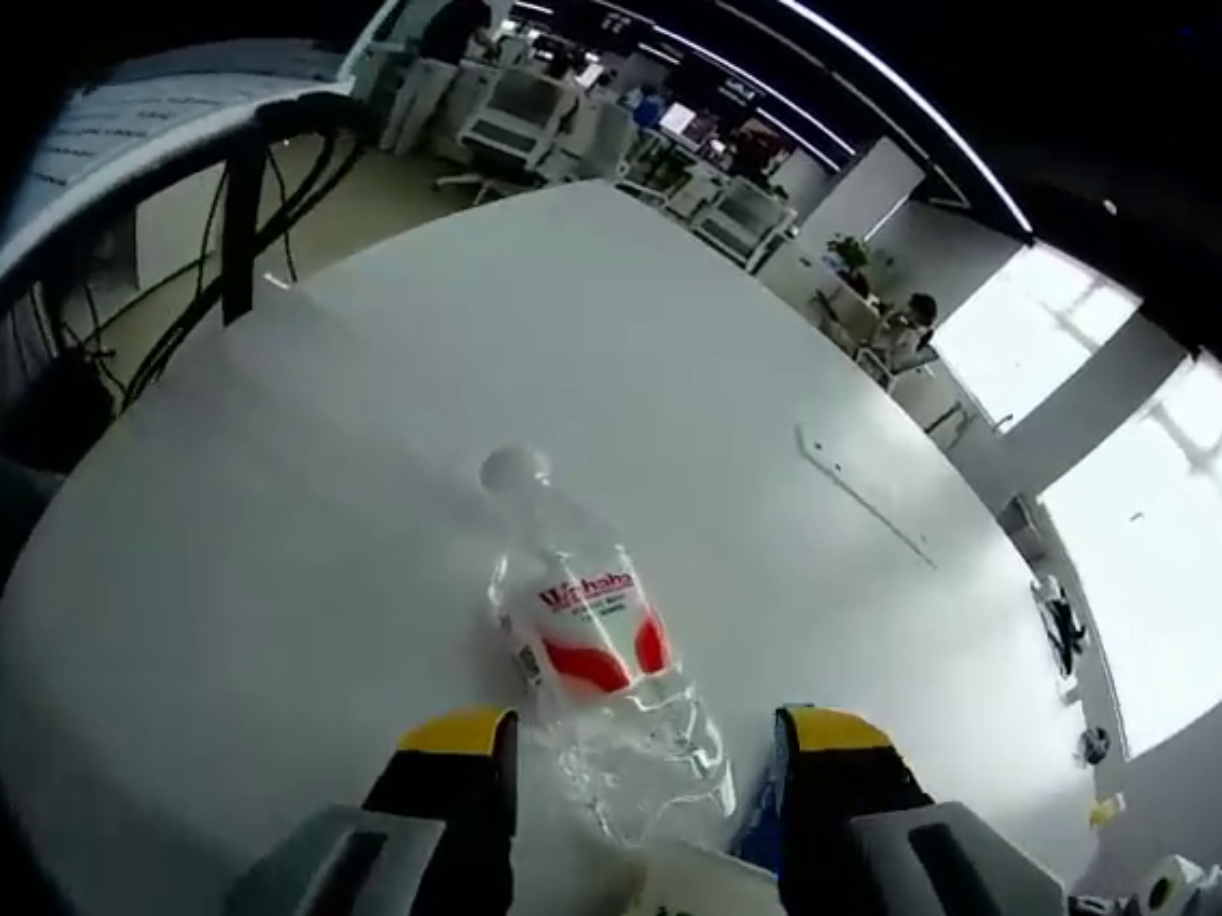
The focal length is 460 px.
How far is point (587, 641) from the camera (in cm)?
14.6
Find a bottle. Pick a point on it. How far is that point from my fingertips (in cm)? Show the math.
Where the fingertips would meet: at (638, 688), depth ≈ 12.4 cm
Bottle: at (636, 742), depth ≈ 14.2 cm
Forward = object depth - fingertip depth = 14.2 - 12.4 = 1.8 cm
Right of the fingertips ≈ -0.1 cm
Down from the fingertips ≈ 2.8 cm
Straight-line distance = √(forward² + right² + down²) = √(1.8² + (-0.1)² + 2.8²) = 3.3 cm
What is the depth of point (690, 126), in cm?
224.7
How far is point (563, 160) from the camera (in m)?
1.919
